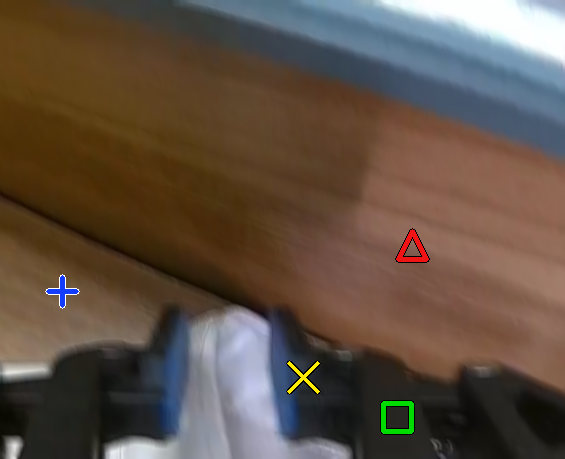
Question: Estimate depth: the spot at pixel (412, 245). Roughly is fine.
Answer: 17 cm.

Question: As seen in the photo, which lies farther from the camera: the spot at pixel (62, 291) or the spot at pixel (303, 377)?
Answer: The spot at pixel (62, 291).

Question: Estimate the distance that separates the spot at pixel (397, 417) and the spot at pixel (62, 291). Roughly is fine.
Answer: 18 cm.

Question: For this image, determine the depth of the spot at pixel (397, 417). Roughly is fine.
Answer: 8 cm.

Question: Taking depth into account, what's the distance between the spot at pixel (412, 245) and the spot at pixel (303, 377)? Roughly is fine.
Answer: 8 cm.

